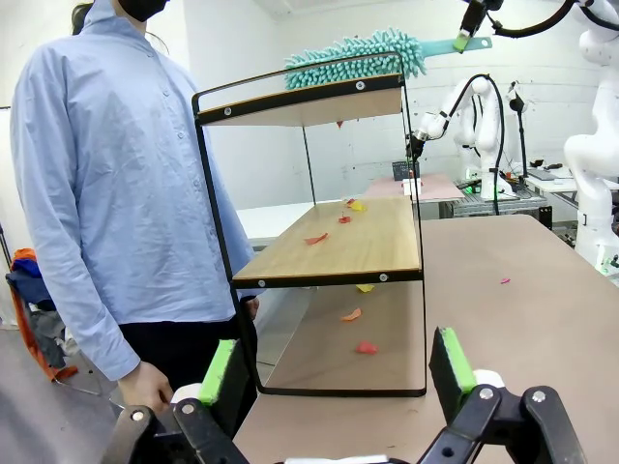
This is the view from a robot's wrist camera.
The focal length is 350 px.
How far off is the duster @ (385, 42) from whoever took this picture?
Answer: ~56.3 cm
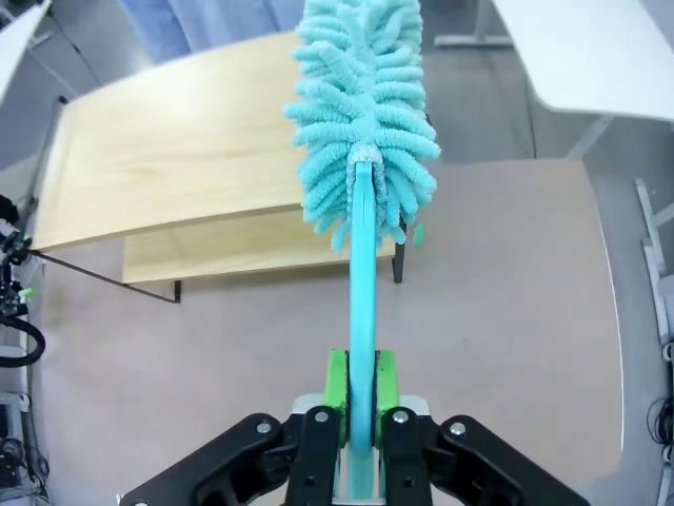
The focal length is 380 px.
How far off is the duster @ (362, 116) from whoever took this picture?
Answer: ~14.2 cm
